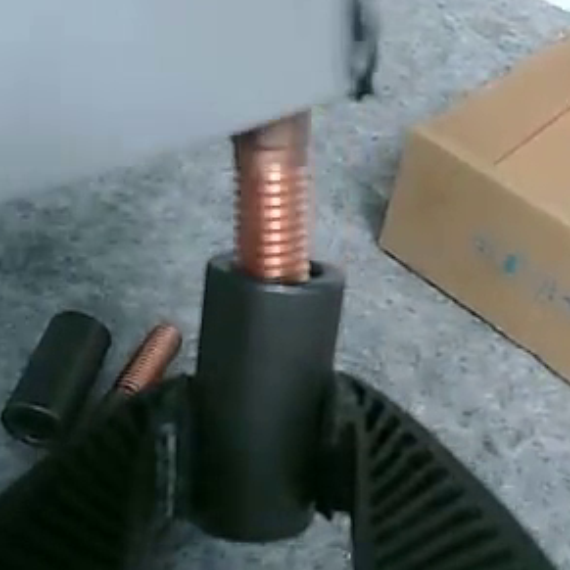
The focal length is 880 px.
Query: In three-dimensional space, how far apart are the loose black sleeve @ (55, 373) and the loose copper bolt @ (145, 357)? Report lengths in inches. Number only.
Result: 1.0
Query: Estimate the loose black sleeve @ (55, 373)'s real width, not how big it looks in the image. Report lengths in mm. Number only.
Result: 18
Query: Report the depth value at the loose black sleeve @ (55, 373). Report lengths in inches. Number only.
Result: 9.0
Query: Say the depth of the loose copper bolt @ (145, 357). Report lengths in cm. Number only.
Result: 24.6
